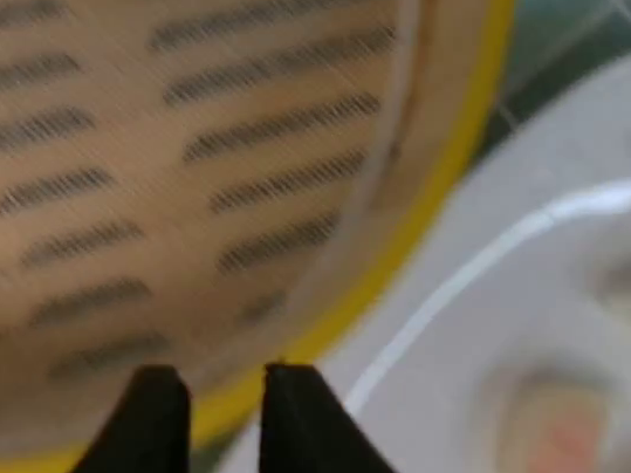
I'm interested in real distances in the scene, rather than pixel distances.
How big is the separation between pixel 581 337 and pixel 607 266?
0.022 meters

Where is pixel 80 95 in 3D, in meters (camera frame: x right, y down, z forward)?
(-0.060, -0.036, 0.263)

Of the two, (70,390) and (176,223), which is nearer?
(70,390)

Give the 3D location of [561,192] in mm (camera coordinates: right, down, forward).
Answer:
(70, -13, 312)

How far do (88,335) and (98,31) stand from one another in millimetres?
78

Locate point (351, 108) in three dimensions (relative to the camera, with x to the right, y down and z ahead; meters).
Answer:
(0.010, -0.034, 0.281)

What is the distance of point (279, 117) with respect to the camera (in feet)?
0.905

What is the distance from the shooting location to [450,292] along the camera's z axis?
30.2 centimetres

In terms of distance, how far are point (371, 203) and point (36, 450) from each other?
0.104 metres

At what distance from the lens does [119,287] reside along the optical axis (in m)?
0.264

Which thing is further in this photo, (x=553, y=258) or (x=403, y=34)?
(x=553, y=258)

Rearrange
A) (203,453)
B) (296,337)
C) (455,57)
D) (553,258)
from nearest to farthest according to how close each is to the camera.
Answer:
1. (296,337)
2. (455,57)
3. (203,453)
4. (553,258)

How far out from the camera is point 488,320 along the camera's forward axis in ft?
1.005

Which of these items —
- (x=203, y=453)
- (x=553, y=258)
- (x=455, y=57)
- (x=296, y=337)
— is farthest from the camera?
(x=553, y=258)

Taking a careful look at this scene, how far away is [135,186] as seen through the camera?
0.266m

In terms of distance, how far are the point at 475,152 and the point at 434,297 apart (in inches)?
1.79

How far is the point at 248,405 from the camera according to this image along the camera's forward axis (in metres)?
0.225

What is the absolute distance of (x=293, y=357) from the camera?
226mm

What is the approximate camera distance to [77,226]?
0.859 feet

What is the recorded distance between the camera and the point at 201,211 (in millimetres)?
270

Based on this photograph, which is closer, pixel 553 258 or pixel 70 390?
pixel 70 390

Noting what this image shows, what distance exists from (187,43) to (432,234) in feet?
0.274

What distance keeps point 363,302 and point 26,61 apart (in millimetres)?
105
